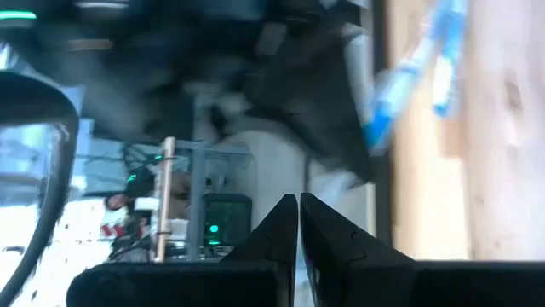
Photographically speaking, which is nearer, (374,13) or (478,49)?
(478,49)

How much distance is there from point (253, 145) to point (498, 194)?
2.836 m

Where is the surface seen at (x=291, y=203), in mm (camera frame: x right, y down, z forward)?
(6, 16, 93)

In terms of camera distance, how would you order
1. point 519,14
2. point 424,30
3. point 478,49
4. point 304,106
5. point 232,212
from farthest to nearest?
point 232,212 > point 424,30 > point 478,49 > point 519,14 > point 304,106

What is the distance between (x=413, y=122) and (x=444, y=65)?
77 mm

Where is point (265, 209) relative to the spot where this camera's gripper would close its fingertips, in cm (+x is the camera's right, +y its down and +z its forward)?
(-9.6, 49.5, 256.5)

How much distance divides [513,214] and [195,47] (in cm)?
31.8

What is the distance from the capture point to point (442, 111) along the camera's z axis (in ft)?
1.090

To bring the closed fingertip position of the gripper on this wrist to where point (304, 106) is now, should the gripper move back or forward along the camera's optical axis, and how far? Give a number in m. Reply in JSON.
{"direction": "forward", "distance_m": 0.020}

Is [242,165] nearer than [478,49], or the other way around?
[478,49]

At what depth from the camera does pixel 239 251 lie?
2.45 inches

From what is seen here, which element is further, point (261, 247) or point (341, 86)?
point (341, 86)

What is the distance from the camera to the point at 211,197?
9.124 feet

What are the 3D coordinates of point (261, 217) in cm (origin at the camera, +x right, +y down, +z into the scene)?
(-13.1, 61.3, 274.6)

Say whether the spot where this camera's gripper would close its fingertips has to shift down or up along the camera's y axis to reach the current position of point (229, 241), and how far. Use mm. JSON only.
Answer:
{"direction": "down", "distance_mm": 843}

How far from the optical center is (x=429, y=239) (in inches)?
13.06

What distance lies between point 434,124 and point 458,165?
60mm

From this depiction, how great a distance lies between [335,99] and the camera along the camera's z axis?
13.0 cm

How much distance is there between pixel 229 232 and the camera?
279.3 cm

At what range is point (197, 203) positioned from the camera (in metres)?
2.765

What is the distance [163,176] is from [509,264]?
2984 millimetres

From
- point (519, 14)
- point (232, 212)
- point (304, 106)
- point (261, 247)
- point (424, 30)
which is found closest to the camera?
point (261, 247)

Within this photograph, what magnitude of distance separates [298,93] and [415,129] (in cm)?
29.2

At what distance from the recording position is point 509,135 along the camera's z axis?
0.891ft

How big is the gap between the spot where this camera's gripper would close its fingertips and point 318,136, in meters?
0.037

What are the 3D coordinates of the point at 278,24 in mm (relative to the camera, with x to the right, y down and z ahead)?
(2, -59, 123)

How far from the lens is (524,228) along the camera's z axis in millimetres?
254
